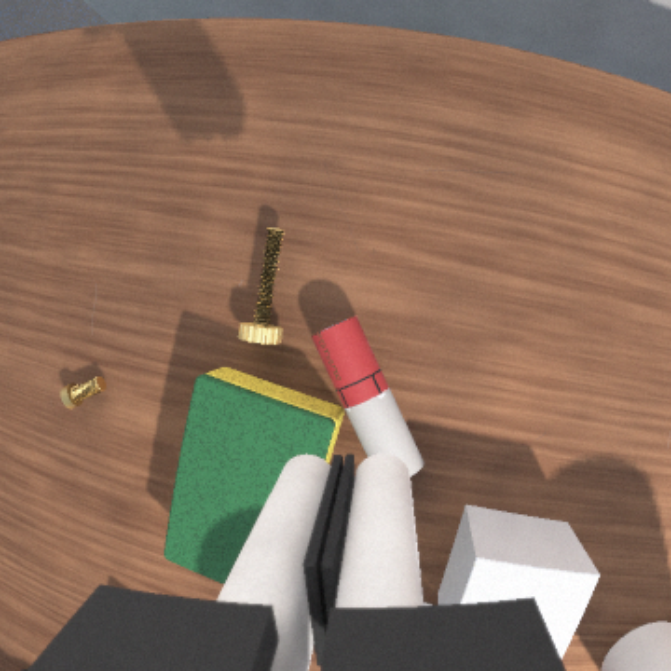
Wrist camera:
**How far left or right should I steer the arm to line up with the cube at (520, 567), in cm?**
6cm to the right

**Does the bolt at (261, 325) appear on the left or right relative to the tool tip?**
left

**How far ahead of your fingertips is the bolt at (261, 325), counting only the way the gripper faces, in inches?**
4in

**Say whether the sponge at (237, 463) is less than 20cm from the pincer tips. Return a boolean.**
true

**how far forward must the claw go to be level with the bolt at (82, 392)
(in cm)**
12cm

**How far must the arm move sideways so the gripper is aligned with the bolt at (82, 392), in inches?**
6in to the left

